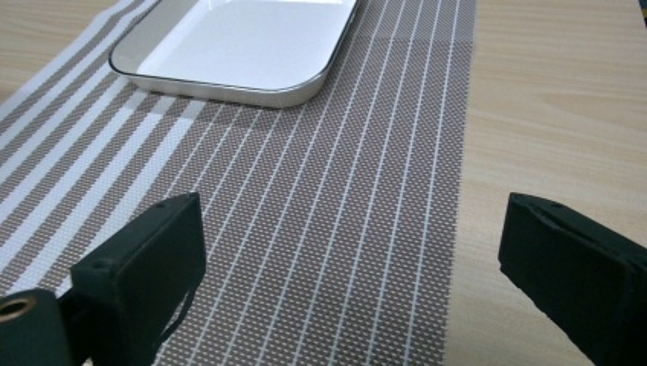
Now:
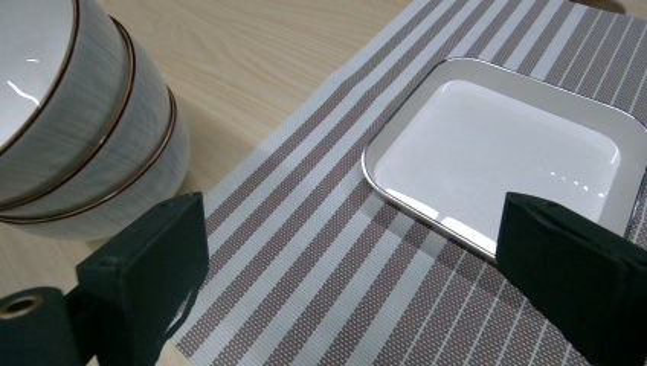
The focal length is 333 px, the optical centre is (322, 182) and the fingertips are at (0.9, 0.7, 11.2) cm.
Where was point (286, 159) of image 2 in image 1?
[49, 91]
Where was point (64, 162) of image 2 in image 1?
out of view
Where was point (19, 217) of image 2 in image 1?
out of view
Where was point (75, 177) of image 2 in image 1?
out of view
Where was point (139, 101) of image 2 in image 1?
out of view
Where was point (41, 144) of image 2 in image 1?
out of view
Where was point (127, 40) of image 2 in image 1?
out of view
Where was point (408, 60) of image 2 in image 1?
out of view
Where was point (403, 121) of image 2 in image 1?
[163, 24]
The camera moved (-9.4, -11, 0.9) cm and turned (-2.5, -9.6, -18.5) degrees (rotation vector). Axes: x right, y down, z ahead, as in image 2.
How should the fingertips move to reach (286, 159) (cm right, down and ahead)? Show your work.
In image 1: (49, 91)
Lens distortion: small
Corrected for the turn = (49, 91) rotated by (2.5, 9.6, 18.5) degrees = (167, 19)
Parallax in y = 19 − 159 = -140 px
Pixels from centre = 19 − 182 = -163 px
Depth = (focal length × move down − pixels from centre × move ahead) ÷ parallax = (333 × (-11) − (-163) × 0.9) ÷ (-140) = (-3663 − (-146.7)) ÷ (-140) = -3516.3 ÷ (-140) = 25.1 cm
Right of the camera = (x − centre x) × depth ÷ focal length = (286 − 322) × 25.1 ÷ 333 = -2.7 cm
Down from the camera = (y − centre y) × depth ÷ focal length = (159 − 182) × 25.1 ÷ 333 = -1.7 cm
Offset = (right, down, depth) − fingertips = (-2.7, -1.7, 25.1) − (0.9, 0.7, 11.2) = (-3.6, -2.4, 13.9) cm
Between the fingers? no
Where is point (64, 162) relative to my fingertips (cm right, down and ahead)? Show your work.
In image 1: out of view, so can't triangulate
Depth ≈ 13.9 cm
Right of the camera = (x − centre x) × depth ÷ focal length = (64 − 322) × 13.9 ÷ 333 = -10.8 cm
Down from the camera = (y − centre y) × depth ÷ focal length = (162 − 182) × 13.9 ÷ 333 = -0.8 cm
Offset = (right, down, depth) − fingertips = (-10.8, -0.8, 13.9) − (0.9, 0.7, 11.2) = (-11.7, -1.5, 2.7) cm
Between the fingers? no
